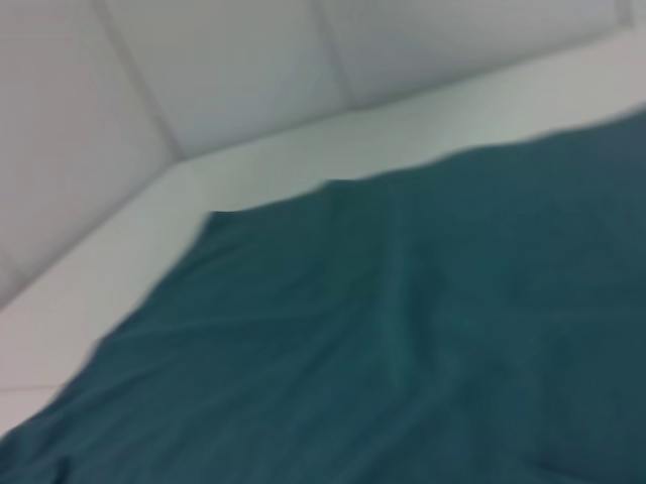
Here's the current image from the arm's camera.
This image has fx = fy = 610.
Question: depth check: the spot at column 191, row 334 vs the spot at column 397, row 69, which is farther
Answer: the spot at column 397, row 69

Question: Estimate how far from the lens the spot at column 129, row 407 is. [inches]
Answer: 19.5 inches

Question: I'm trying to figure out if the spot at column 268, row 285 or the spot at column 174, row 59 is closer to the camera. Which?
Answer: the spot at column 268, row 285

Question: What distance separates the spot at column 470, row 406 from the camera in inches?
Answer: 13.4 inches

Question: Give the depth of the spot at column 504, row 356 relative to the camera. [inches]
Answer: 14.3 inches

